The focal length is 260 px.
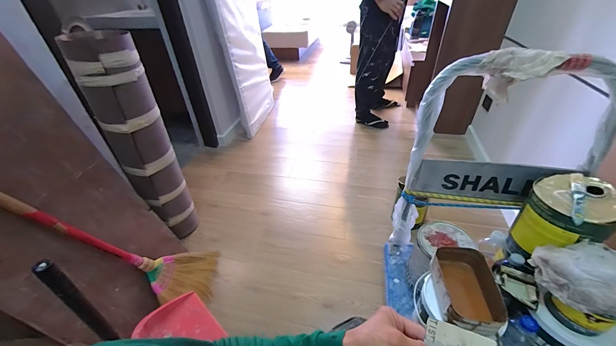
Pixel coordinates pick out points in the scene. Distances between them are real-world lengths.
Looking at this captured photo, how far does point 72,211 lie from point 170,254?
1.227 ft

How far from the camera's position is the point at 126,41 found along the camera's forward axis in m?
0.766

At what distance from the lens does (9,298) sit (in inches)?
23.26

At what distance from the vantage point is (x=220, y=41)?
143.6cm

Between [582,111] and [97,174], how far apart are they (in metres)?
1.580

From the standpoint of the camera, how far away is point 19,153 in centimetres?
59.9

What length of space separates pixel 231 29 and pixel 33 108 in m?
1.070

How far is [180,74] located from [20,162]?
1.053m

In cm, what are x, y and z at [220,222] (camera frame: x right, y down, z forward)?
(-41.9, 23.8, 124.7)

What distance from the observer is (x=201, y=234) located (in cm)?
118.2

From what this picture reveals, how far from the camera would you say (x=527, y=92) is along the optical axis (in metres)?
1.097

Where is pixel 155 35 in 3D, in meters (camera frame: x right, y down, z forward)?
(-0.758, -0.684, 1.298)

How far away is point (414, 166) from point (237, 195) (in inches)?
38.16

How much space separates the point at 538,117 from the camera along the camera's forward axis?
1065 millimetres

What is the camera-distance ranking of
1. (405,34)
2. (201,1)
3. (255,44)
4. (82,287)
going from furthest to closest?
(405,34)
(255,44)
(201,1)
(82,287)

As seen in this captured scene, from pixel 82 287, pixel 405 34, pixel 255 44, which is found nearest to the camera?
pixel 82 287

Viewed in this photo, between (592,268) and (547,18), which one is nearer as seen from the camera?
(592,268)

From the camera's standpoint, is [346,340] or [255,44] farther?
[255,44]

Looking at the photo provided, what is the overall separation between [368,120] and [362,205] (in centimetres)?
77.4

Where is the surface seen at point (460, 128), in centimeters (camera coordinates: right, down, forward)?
(100.2, -29.3, 171.5)

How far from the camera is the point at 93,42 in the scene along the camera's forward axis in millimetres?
720

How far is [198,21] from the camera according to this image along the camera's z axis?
1.330 meters

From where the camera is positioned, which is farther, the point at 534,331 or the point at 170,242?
the point at 170,242
